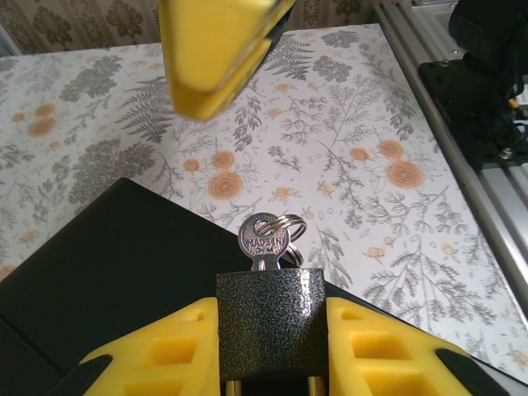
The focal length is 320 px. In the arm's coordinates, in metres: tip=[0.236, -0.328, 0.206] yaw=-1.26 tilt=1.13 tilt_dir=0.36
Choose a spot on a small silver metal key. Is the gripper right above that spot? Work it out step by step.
Small silver metal key: at (265, 249)
Where the gripper would land: (273, 316)
Gap right in the picture ≈ -0.002 m
Gap up in the picture ≈ 0.017 m
Picture right, in the arm's axes = (cos(yaw), sin(yaw)) = (cos(-1.26), sin(-1.26)) = (0.306, -0.952)
Picture up, in the arm's axes = (-sin(yaw), cos(yaw)) = (0.952, 0.306)
Move = gap right · picture right + gap up · picture up = -0.002 · (0.306, -0.952) + 0.017 · (0.952, 0.306) = (0.016, 0.007) m
Target = tip + move = (0.236, -0.328) + (0.016, 0.007) = (0.252, -0.321) m
Length of the move = √(0.016² + 0.007²) = 0.017 m
Lined up (within 0.02 m)? 0.017 < 0.02, so yes
